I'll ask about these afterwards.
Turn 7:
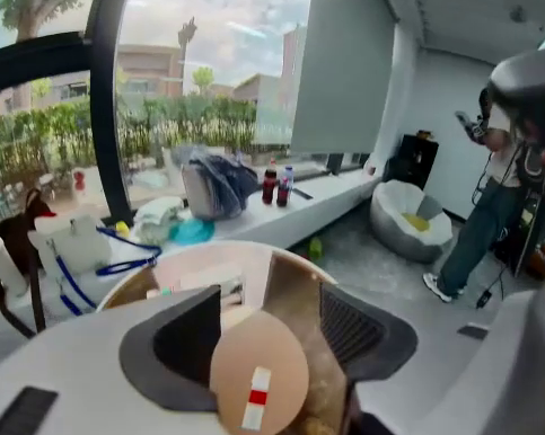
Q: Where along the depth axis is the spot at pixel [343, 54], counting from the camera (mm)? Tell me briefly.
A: Depth: 836 millimetres.
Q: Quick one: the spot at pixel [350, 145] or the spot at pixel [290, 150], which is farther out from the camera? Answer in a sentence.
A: I'd go with the spot at pixel [350, 145].
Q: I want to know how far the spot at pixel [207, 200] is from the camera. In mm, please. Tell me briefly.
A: About 643 millimetres from the camera.
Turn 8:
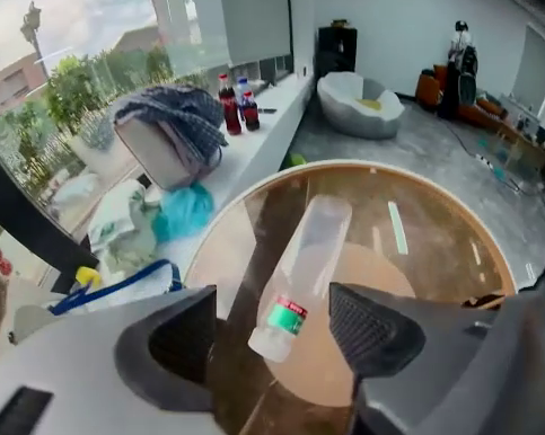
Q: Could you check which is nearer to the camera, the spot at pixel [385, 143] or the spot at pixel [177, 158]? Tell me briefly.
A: the spot at pixel [177, 158]
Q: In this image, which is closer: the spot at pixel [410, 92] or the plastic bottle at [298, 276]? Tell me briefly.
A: The plastic bottle at [298, 276], by the look of it.
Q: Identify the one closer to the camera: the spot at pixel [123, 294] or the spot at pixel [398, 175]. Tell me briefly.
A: The spot at pixel [123, 294], by the look of it.
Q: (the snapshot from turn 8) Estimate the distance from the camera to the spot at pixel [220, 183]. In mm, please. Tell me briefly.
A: Maybe 458 millimetres.
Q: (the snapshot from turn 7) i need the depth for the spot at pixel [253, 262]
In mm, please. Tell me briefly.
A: Estimated at 516 millimetres.
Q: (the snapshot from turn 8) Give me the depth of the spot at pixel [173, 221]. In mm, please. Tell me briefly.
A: Roughly 334 millimetres.
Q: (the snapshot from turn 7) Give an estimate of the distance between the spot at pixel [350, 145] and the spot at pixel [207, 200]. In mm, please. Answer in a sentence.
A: It's about 1432 millimetres.
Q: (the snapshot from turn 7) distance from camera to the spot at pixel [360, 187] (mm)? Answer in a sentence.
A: The depth is 1555 millimetres.
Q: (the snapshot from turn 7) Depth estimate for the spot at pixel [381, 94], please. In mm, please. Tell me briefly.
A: Around 1440 millimetres.
